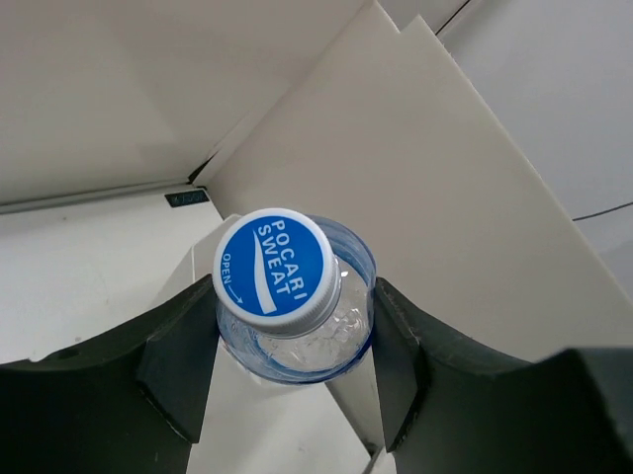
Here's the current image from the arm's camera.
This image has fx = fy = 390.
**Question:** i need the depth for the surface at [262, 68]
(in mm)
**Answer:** The surface at [262, 68] sits about 663 millimeters away.

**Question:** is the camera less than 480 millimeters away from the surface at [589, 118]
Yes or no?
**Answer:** no

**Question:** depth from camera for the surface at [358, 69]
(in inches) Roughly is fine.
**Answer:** Roughly 27 inches.

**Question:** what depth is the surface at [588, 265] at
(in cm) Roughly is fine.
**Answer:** It's roughly 58 centimeters from the lens.

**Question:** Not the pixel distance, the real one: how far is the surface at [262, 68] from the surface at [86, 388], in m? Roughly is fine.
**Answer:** My estimate is 0.68 meters.

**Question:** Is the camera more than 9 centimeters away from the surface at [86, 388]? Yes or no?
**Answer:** no

